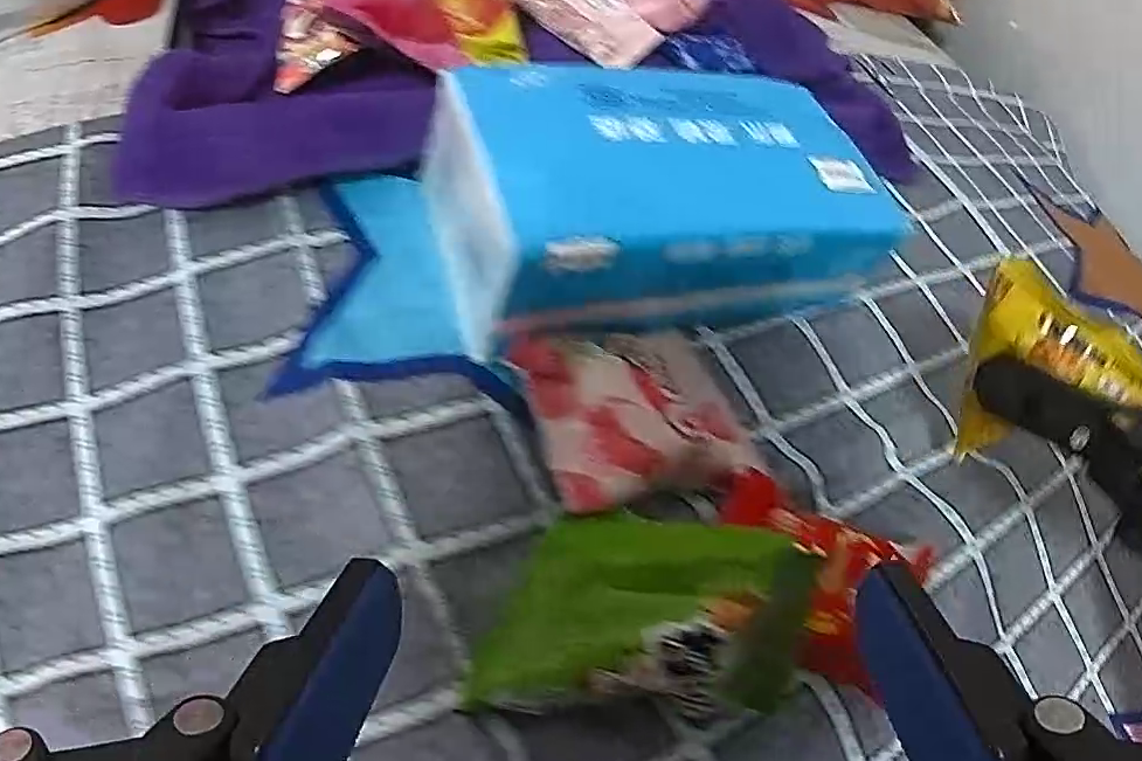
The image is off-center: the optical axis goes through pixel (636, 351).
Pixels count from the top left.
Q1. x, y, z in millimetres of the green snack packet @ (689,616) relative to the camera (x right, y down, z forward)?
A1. (12, 47, 139)

